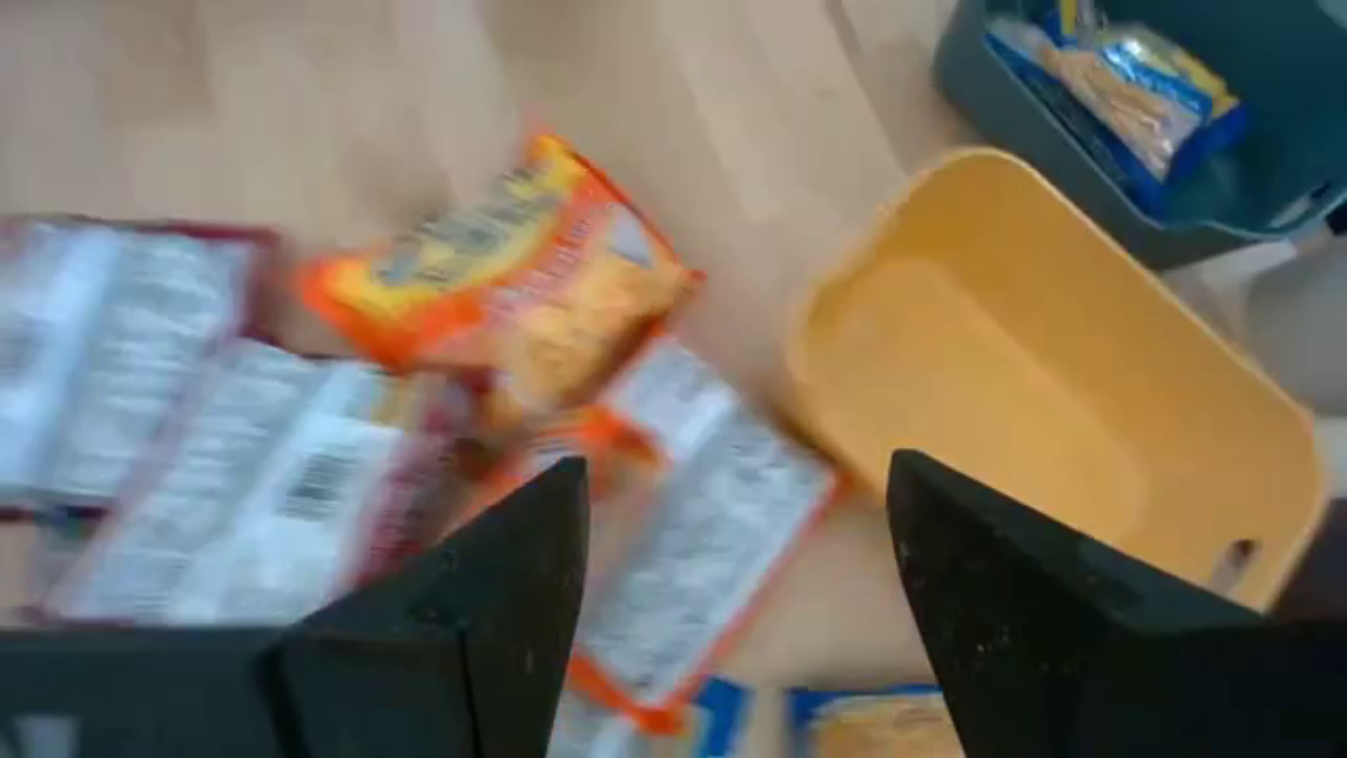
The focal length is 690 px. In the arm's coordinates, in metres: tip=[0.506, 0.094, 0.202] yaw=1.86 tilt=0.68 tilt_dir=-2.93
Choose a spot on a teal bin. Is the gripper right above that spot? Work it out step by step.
Teal bin: pixel (1270, 186)
Going straight down, the gripper lands at: (669, 561)
Offset right in the image ≈ 0.320 m
Offset up in the image ≈ 0.195 m
Image right, in the arm's axes = (cos(yaw), sin(yaw)) = (cos(1.86), sin(1.86)) = (-0.285, 0.958)
Image up, in the arm's axes = (-sin(yaw), cos(yaw)) = (-0.958, -0.285)
Move = offset right × image right + offset up × image up = 0.320 × (-0.285, 0.958) + 0.195 × (-0.958, -0.285) = (-0.278, 0.251) m
Goal = tip + move = (0.506, 0.094) + (-0.278, 0.251) = (0.228, 0.345) m
Distance to move = √((-0.278)² + 0.251²) = 0.375 m
Lined up (within 0.02 m)? 0.375 ≥ 0.02, so no
